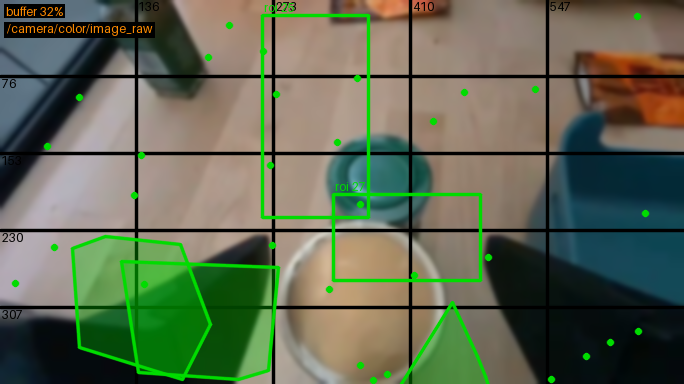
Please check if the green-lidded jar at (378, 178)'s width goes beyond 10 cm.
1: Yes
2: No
2
